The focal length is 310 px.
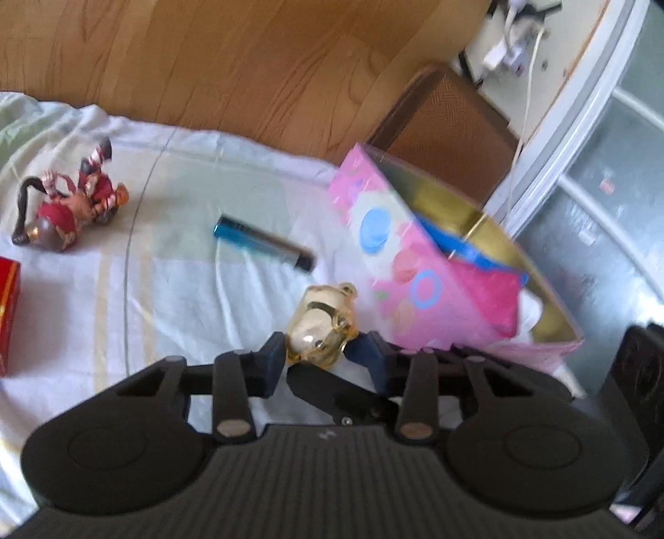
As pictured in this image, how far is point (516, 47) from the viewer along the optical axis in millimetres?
324

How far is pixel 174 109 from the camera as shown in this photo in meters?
0.329

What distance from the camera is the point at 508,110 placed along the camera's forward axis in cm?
49.3

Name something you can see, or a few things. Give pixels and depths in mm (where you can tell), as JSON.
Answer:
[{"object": "white cloth", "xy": [187, 315], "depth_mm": 161}, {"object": "red figurine", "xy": [71, 207], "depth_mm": 141}, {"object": "brown chair", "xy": [448, 129], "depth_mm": 457}, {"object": "small gold figurine", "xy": [320, 328], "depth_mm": 144}, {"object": "pink box", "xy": [399, 265], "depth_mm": 252}, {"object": "red box", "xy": [8, 307]}]

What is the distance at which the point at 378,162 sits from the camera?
408mm

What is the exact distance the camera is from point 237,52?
0.984 feet

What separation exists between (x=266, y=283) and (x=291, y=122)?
0.287m

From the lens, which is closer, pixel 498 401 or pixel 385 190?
pixel 498 401

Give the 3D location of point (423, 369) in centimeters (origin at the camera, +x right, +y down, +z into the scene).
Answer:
(3.1, 3.2, 8.9)

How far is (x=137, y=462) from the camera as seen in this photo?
0.044m

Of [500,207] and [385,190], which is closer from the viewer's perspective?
[385,190]

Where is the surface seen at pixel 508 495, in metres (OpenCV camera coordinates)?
(0.033, 0.040, 0.036)

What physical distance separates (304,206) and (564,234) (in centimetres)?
55.5

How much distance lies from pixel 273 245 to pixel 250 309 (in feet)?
0.211

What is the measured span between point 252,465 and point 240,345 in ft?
0.395

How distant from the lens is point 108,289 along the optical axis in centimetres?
14.3

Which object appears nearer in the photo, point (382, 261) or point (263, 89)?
point (382, 261)

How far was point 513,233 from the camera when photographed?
60.3 centimetres
